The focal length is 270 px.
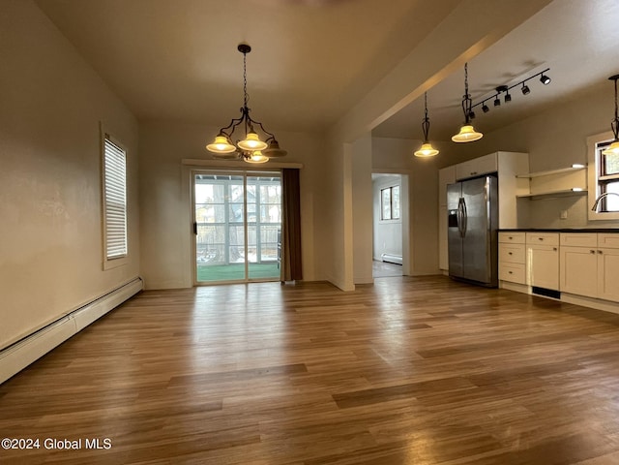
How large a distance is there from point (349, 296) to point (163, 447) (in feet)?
10.5

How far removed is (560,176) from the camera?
4.40 meters

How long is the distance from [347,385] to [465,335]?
4.90 feet

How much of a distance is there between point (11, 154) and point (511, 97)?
5.72 meters

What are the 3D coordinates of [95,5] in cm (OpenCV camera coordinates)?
(-179, -189, 230)

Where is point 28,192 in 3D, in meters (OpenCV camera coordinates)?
(-2.27, -0.32, 2.22)

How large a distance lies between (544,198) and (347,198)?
11.1 ft

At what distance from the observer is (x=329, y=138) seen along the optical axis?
527 centimetres

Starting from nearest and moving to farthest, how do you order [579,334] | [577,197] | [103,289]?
[579,334], [103,289], [577,197]

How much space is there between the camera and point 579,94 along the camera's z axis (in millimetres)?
4000

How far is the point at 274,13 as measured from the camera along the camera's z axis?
2369 mm

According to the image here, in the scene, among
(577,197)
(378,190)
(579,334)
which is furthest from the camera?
(378,190)

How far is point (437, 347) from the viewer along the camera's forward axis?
2373mm

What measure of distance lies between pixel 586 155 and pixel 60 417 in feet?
21.1

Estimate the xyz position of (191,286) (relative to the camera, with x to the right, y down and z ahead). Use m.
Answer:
(-2.16, 0.99, 5.06)

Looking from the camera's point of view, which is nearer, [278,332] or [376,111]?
[278,332]

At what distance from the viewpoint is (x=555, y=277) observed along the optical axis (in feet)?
12.6

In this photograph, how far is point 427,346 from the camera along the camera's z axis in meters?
2.39

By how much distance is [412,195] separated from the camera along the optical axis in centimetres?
598

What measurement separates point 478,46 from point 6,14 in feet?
11.5

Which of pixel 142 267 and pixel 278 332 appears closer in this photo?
pixel 278 332

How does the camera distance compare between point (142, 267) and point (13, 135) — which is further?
point (142, 267)

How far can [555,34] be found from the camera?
271cm
